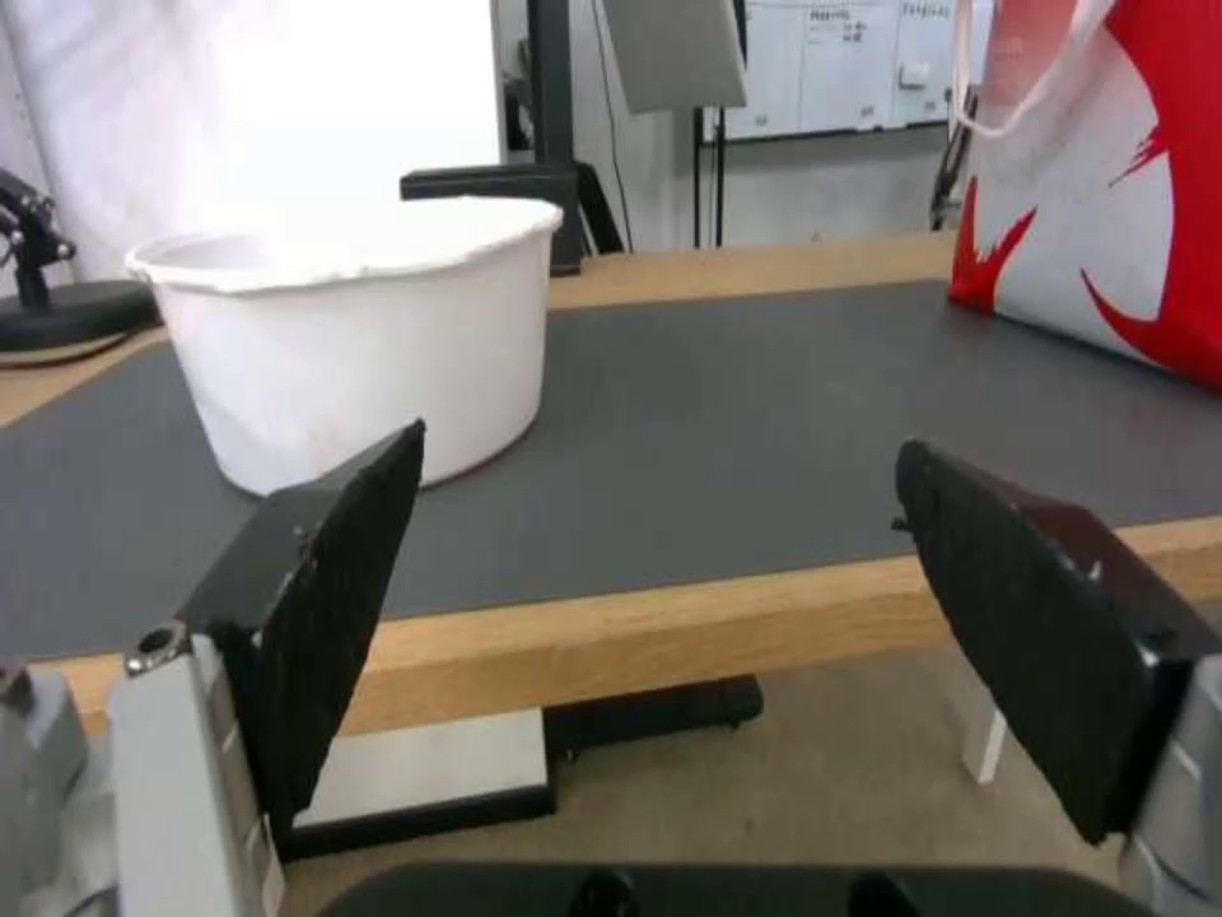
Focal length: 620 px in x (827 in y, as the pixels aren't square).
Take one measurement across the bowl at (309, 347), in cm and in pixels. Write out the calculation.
Physical size ~ 18.4 cm
Opposite edges: (177, 356), (546, 331)
Size in pixels = sqrt((546 - 177)**2 + (356 - 331)**2) = 370 px
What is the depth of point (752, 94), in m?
2.77
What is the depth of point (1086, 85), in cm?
38.0
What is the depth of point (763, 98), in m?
2.79
